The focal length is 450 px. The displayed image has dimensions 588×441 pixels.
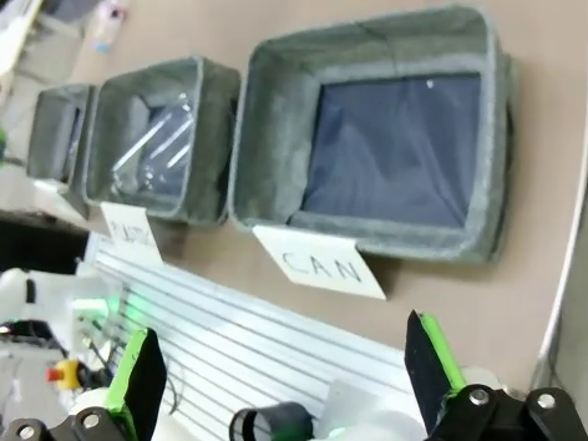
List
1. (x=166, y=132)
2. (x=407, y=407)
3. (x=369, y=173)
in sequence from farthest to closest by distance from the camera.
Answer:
1. (x=166, y=132)
2. (x=407, y=407)
3. (x=369, y=173)

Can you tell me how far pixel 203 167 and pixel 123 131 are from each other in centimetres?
27.9

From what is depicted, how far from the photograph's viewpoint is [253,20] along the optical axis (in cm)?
67.6

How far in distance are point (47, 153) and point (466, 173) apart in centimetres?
93.1

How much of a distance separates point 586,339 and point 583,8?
3.067 feet

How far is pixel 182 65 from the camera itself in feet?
2.00

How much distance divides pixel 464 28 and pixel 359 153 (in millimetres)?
188

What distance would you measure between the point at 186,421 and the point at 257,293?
0.40 metres

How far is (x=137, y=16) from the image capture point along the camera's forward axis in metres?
0.93

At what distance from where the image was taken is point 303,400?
0.66 metres

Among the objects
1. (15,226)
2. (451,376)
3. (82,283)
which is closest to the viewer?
(451,376)

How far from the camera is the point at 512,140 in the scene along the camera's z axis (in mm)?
400

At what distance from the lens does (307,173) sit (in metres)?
0.55

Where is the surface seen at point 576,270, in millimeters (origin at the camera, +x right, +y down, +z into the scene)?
(752, 130, 1047)

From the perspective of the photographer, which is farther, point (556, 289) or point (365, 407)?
point (365, 407)

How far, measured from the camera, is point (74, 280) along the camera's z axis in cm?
97.9

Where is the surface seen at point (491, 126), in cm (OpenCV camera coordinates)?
(15.4, -7.3, 32.8)

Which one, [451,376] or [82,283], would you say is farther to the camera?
[82,283]

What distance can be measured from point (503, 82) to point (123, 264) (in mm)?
902

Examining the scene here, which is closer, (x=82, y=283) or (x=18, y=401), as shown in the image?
(x=82, y=283)

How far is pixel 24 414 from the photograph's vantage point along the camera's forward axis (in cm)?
276.1

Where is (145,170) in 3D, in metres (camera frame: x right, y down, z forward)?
(-0.259, -0.089, 0.764)

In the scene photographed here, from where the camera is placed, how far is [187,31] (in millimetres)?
787
